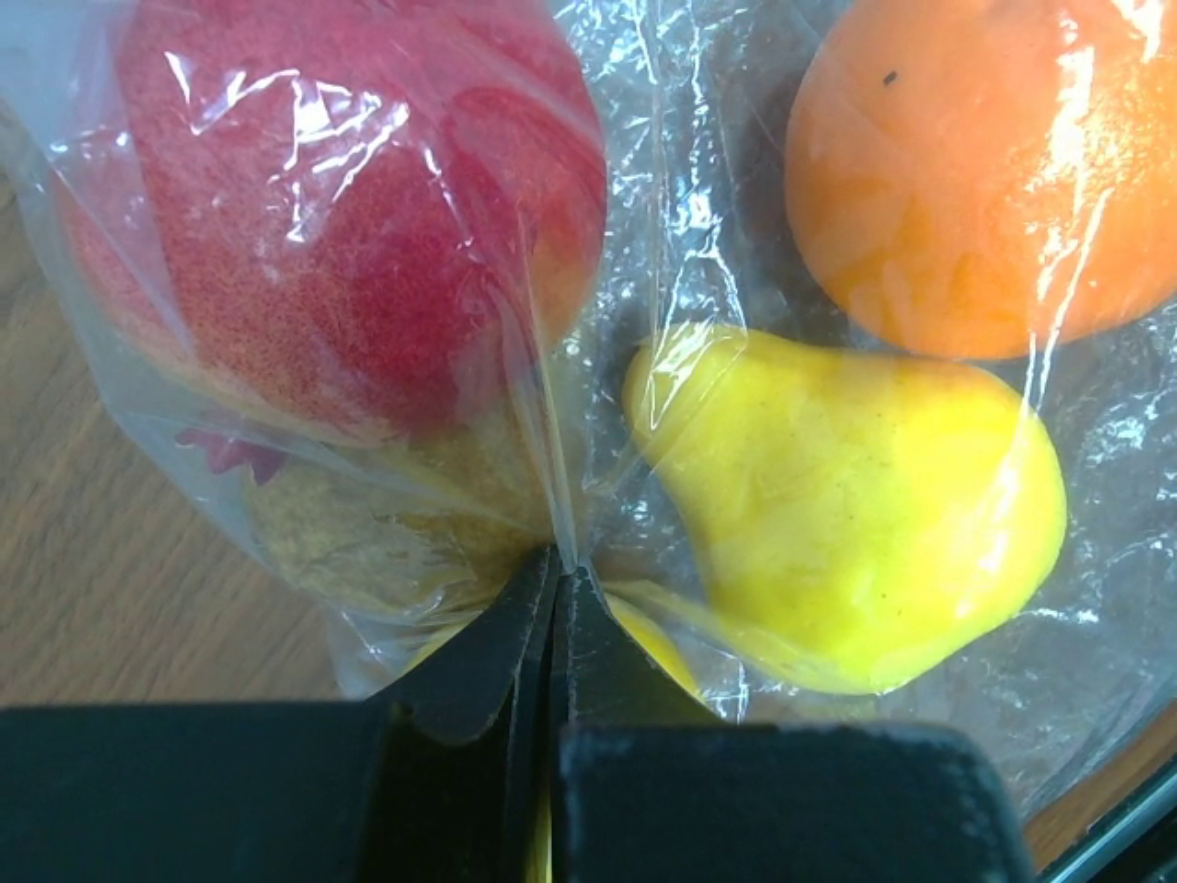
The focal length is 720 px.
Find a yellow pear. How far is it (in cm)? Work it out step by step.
Position in the image: (872, 501)
Endpoints: (668, 491), (1057, 553)
Span in the image = √((1057 - 668)² + (553 - 491)²) = 394 px
True span ≈ 8.1 cm
Depth = focal length × true span / span in the image = 720 × 8.1 / 394 = 14.8 cm
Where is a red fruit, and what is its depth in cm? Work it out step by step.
Position in the image: (374, 184)
Endpoints: (67, 222), (602, 222)
Span in the image = 602 - 67 = 535 px
True span ≈ 9.3 cm
Depth = focal length × true span / span in the image = 720 × 9.3 / 535 = 12.5 cm
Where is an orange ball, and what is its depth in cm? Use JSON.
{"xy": [982, 146], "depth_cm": 11.7}
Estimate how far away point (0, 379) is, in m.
0.157
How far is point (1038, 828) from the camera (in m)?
0.241
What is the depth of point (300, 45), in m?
0.109
